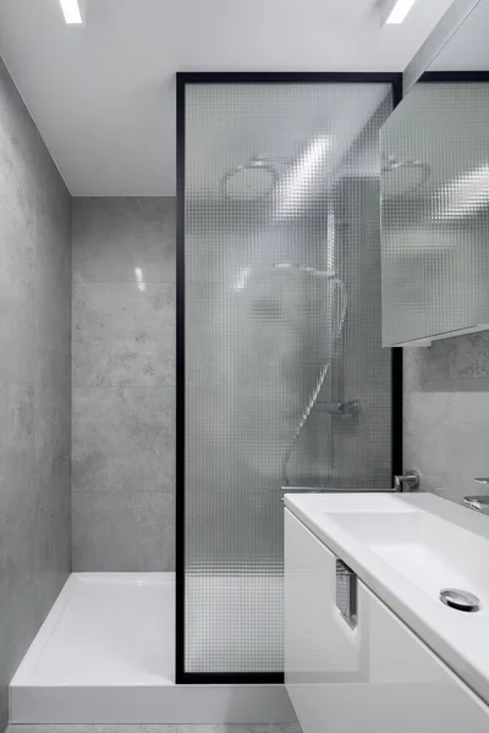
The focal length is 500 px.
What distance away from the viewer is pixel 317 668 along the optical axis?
133 cm

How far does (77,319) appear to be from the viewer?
3141 mm

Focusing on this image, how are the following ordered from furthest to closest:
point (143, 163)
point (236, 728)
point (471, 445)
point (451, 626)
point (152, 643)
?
point (143, 163) > point (152, 643) > point (236, 728) > point (471, 445) > point (451, 626)

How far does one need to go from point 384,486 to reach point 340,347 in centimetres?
57

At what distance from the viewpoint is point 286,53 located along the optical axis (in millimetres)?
1854

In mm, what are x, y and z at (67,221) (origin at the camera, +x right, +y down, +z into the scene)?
(-1086, -890, 3068)

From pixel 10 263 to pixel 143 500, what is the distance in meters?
1.74

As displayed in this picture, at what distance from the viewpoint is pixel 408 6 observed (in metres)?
1.55

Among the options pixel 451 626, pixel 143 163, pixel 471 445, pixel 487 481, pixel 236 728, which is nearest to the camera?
pixel 451 626

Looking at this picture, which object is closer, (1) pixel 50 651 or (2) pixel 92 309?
(1) pixel 50 651

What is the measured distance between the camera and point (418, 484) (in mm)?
1796

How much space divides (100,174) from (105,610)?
7.94ft

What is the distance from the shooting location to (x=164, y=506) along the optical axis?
3.14m

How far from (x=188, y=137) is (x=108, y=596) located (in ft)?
8.12

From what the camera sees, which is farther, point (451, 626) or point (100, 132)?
point (100, 132)

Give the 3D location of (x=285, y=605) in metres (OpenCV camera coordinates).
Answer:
(0.14, 0.81, 1.68)

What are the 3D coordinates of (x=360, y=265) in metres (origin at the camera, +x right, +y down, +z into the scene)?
(0.45, -0.39, 1.95)

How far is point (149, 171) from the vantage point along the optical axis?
2.81 m

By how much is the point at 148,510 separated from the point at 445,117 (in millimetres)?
2637

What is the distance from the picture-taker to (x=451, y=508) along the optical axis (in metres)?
1.45

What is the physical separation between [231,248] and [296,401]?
0.65 m

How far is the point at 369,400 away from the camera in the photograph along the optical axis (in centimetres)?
196

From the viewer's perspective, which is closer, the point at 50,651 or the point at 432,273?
the point at 432,273
